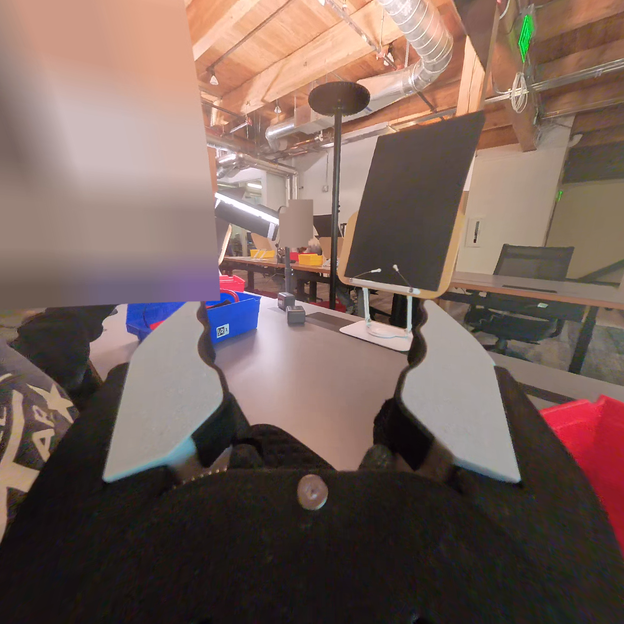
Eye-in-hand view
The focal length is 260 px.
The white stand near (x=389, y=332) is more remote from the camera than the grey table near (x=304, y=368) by 21.9 centimeters.
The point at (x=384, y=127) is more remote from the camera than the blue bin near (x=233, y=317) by 388.2 centimeters.
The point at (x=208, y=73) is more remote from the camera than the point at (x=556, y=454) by 393.2 centimeters.
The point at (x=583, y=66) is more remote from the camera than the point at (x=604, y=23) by 45.8 centimeters.
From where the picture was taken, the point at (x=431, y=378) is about 8.0 centimeters away.
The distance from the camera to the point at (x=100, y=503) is 5.1 centimeters.
